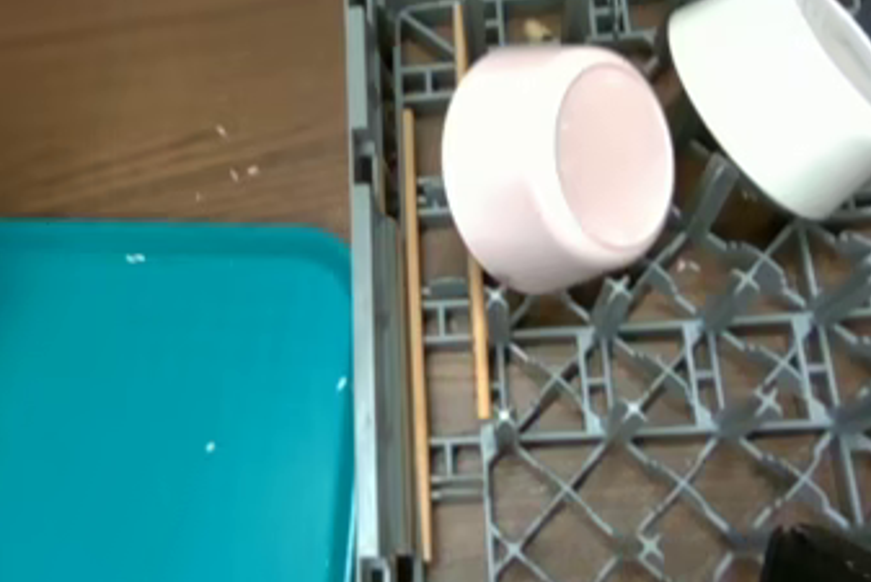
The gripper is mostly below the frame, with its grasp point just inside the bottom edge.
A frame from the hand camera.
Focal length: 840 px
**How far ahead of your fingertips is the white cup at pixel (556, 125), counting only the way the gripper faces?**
about 266 millimeters

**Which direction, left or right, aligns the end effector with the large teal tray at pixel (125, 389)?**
left

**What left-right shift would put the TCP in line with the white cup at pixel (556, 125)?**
right 76 millimeters

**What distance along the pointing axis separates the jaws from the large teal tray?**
about 329 millimeters

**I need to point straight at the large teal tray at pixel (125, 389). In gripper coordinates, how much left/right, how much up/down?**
left 140 millimeters; down 193 millimeters

